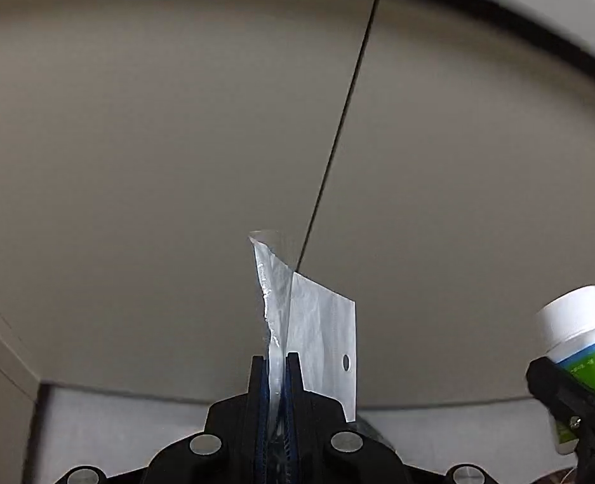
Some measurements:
please estimate depth for the spot at pixel 366,236 about 34.2 cm
please estimate depth for the spot at pixel 353,98 about 24.2 cm
please estimate depth for the spot at pixel 29,42 about 18.3 cm
please estimate depth for the spot at pixel 300,122 about 25.4 cm
please estimate depth for the spot at pixel 449,355 about 54.9 cm
